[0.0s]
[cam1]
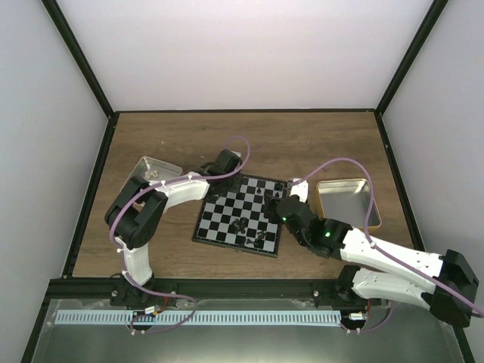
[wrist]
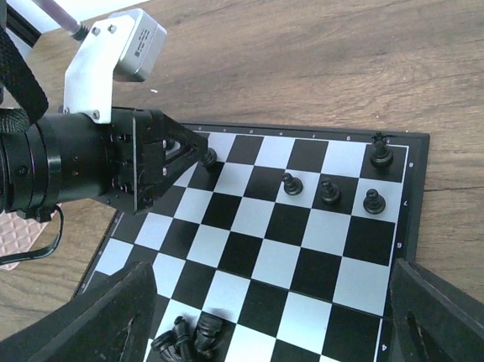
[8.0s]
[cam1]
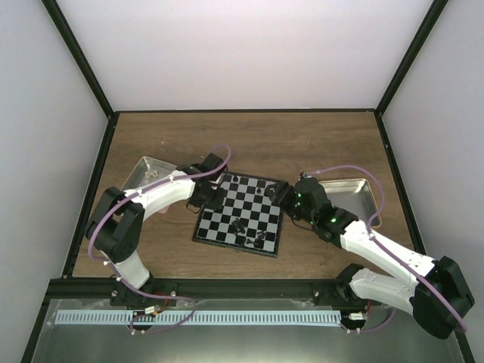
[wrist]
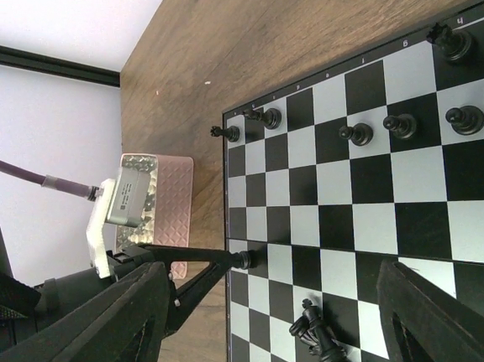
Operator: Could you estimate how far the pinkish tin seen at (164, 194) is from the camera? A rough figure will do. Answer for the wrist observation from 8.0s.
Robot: ~427 millimeters
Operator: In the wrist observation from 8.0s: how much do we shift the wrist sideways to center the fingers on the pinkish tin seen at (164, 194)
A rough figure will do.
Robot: left by 140 millimeters
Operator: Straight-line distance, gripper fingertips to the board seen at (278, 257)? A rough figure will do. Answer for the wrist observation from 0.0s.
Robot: ~158 millimeters
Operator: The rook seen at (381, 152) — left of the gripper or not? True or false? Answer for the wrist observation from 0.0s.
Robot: false
